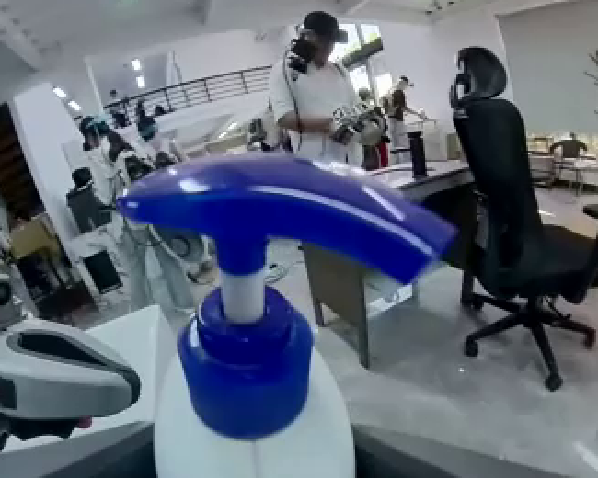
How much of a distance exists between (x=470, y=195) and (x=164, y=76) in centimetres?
913.8

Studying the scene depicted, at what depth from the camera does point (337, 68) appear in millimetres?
1541

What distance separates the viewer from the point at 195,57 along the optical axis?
7.634m

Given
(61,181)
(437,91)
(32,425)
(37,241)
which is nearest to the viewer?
(32,425)

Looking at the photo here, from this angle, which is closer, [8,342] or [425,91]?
[8,342]

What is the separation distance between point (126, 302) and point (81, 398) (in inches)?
108.92

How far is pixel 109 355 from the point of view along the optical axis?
5.63 inches

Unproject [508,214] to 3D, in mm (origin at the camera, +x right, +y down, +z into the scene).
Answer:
(731, -108, 887)

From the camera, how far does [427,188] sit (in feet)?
3.591

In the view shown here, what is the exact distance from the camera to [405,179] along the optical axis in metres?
1.145

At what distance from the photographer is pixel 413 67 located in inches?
190.77

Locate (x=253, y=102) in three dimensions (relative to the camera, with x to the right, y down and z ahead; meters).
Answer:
(-1.345, -4.345, 8.485)

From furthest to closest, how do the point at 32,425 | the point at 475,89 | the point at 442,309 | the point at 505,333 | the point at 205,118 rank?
the point at 205,118, the point at 442,309, the point at 505,333, the point at 475,89, the point at 32,425

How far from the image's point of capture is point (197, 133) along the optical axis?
26.929 feet

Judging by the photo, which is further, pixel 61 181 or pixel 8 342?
pixel 61 181

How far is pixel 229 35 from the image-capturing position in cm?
766.8

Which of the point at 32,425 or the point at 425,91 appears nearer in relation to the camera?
the point at 32,425

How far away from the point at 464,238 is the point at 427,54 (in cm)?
472.0

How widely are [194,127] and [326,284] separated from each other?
8402mm

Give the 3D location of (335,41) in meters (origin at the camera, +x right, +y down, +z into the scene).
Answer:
(0.211, -1.031, 1.351)

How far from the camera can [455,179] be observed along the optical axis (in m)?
1.153

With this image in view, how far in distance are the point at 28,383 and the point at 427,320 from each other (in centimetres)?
160.3

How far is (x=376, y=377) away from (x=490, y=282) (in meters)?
0.609
